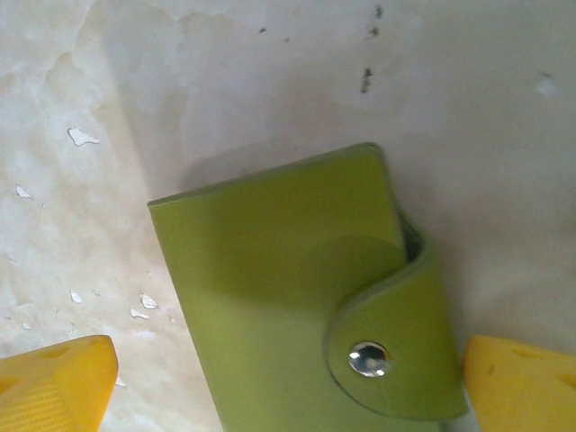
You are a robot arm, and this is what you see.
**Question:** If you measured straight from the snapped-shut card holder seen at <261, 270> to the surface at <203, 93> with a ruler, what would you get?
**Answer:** 60 millimeters

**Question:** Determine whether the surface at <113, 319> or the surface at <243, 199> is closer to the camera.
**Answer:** The surface at <243, 199>

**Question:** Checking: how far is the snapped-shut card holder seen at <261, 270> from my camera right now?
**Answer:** 96 millimeters

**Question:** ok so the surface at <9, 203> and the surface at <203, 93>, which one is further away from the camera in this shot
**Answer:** The surface at <9, 203>

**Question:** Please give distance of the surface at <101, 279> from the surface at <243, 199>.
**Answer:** 102 millimeters

